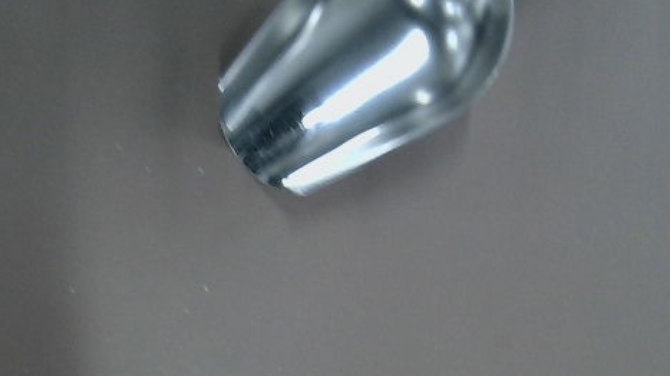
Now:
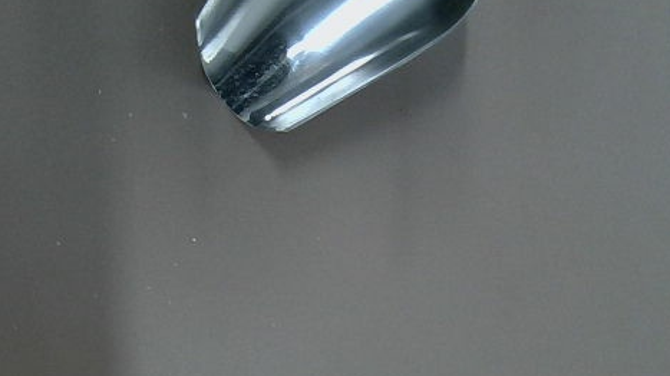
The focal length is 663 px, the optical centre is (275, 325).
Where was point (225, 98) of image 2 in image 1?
[242, 157]
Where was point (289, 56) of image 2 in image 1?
[304, 123]
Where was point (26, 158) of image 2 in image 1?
[42, 207]
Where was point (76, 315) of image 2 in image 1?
[88, 360]
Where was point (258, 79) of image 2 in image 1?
[275, 141]
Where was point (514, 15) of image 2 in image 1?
[513, 89]
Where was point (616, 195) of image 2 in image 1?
[596, 259]
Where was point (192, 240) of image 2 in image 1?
[204, 290]
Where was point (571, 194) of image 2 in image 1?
[557, 256]
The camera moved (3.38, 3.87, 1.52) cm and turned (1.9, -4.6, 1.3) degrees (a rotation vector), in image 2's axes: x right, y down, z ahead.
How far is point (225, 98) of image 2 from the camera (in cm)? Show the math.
Same point in image 1: (242, 157)
Lens distortion: small
Without the rotation = (242, 157) rotated by (-1.9, 4.6, -1.3) degrees = (292, 181)
Shift in y = 181 − 98 = 83 px
Pixels from centre = 181 − 325 = -144 px
Depth = (focal length × move down − pixels from centre × move ahead) / shift = (663 × 3.87 − (-144) × 1.52) / 83 = (2565.81 − (-218.88)) / 83 = 2784.69 / 83 = 33.6 cm
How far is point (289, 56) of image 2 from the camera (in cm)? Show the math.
Same point in image 1: (304, 123)
Lens distortion: small
Without the rotation = (304, 123) rotated by (-1.9, 4.6, -1.3) degrees = (353, 144)
Shift in y = 144 − 56 = 88 px
Pixels from centre = 144 − 325 = -181 px
Depth = (focal length × move down − pixels from centre × move ahead) / shift = (663 × 3.87 − (-181) × 1.52) / 88 = (2565.81 − (-275.12)) / 88 = 2840.93 / 88 = 32.3 cm
